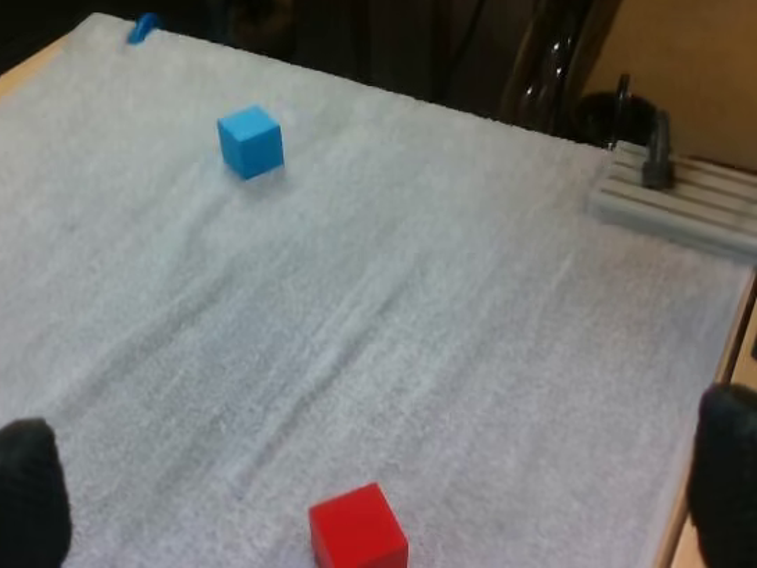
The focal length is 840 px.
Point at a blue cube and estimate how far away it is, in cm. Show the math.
Pixel: (250, 140)
Opposite edges: (240, 109), (262, 174)
Span in pixels = √((262 − 240)² + (174 − 109)²) = 69 px
Physical span ≈ 4.9 cm
Depth = focal length × physical span ÷ span in pixels = 840 × 4.9 ÷ 69 = 59.7 cm
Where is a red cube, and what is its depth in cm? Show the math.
Pixel: (359, 529)
Opposite edges: (310, 524), (400, 524)
Span in pixels = 400 − 310 = 90 px
Physical span ≈ 3.7 cm
Depth = focal length × physical span ÷ span in pixels = 840 × 3.7 ÷ 90 = 34.5 cm
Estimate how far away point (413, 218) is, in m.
0.55
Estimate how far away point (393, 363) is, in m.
0.46
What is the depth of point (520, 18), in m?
1.16
